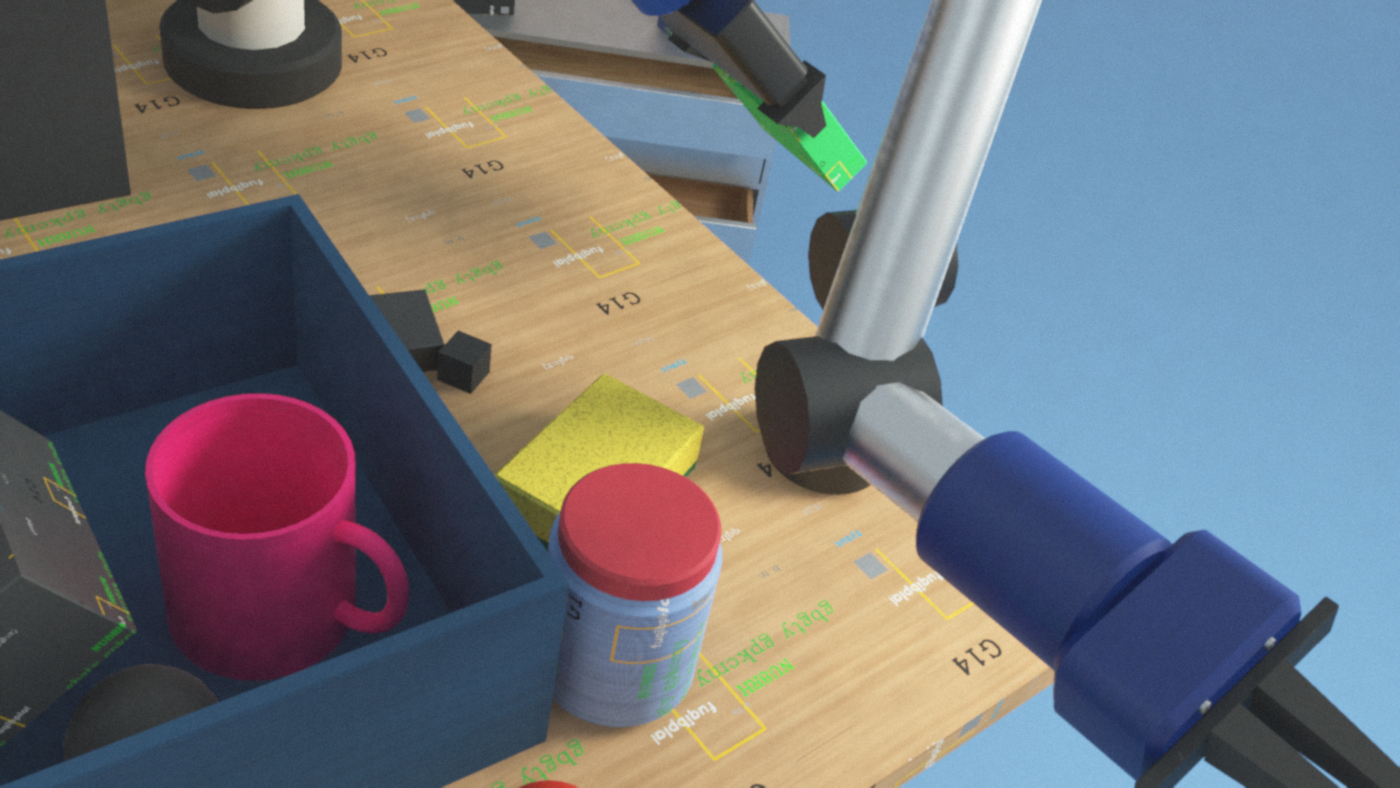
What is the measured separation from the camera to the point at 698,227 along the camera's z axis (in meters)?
1.034

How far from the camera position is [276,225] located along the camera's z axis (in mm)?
793

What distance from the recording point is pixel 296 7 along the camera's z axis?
1051mm

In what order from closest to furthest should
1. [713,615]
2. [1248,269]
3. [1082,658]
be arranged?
[1082,658] < [713,615] < [1248,269]

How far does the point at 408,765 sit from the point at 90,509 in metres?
0.243

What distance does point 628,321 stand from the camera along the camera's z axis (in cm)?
94.8

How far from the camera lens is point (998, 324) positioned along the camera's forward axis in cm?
250.7

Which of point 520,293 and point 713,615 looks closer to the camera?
point 713,615

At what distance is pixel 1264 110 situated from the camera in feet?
10.525

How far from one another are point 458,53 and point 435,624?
2.166 feet

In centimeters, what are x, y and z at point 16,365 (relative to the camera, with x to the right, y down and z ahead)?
(-35.3, -1.5, 75.9)

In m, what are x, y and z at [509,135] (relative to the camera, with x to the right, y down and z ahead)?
(-0.140, -0.190, 1.080)

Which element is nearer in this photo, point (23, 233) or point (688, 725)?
point (688, 725)

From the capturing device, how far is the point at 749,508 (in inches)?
33.24

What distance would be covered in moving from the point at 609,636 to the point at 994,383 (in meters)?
1.804

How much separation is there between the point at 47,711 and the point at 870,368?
41.0 centimetres

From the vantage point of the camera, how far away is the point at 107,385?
31.50 inches
